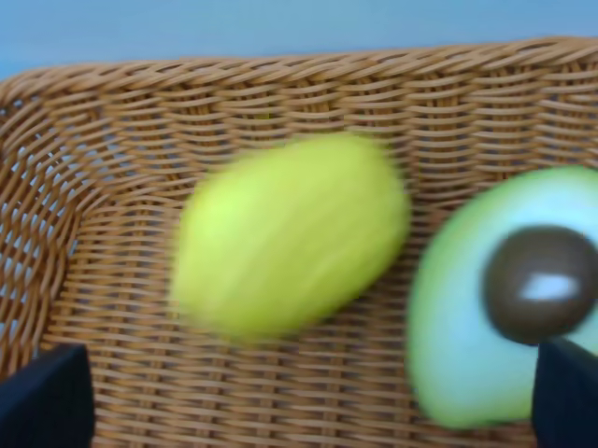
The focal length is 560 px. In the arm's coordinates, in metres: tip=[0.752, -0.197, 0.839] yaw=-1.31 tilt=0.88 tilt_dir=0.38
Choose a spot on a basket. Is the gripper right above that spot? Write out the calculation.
Basket: pixel (106, 144)
Going straight down, the gripper lands at: (349, 431)
Offset right in the picture ≈ -0.100 m
Offset up in the picture ≈ 0.119 m
Picture right, in the arm's axes = (cos(yaw), sin(yaw)) = (cos(-1.31), sin(-1.31)) = (0.258, -0.966)
Picture up, in the arm's axes = (-sin(yaw), cos(yaw)) = (0.966, 0.258)
Move = offset right × picture right + offset up × picture up = -0.100 × (0.258, -0.966) + 0.119 × (0.966, 0.258) = (0.089, 0.127) m
Goal = tip + move = (0.752, -0.197) + (0.089, 0.127) = (0.841, -0.070) m
Distance to move = √(0.089² + 0.127²) = 0.155 m
Lined up (within 0.02 m)? 0.155 ≥ 0.02, so no
